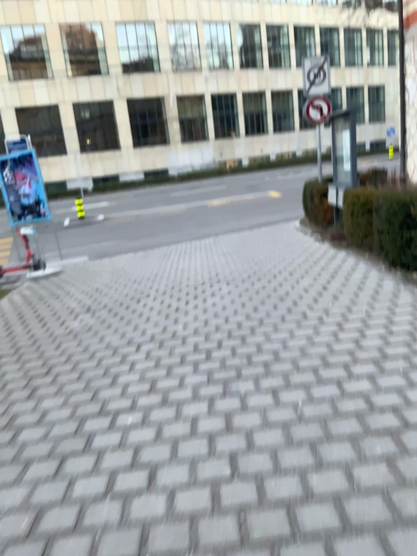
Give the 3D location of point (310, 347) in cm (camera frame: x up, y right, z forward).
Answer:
(-57, 78, 351)

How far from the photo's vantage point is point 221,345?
3.79m

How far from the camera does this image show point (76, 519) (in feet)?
6.59

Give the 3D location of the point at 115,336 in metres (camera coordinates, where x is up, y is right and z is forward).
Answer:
(-0.62, -0.88, 4.44)

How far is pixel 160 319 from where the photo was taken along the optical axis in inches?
186

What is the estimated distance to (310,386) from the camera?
2904mm

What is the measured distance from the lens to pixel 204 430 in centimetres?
258

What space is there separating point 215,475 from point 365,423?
2.78ft

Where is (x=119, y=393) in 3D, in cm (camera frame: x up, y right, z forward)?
(-84, -61, 320)

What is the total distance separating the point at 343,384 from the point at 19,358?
2.90 meters

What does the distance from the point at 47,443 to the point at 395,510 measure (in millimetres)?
1879

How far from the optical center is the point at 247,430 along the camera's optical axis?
2.52 meters

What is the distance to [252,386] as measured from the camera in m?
3.01

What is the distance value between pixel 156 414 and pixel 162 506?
32.8 inches

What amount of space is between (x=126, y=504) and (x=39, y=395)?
158cm

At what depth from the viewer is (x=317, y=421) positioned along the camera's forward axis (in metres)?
2.51

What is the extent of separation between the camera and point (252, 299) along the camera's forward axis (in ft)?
16.1

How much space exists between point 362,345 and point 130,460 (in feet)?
6.26
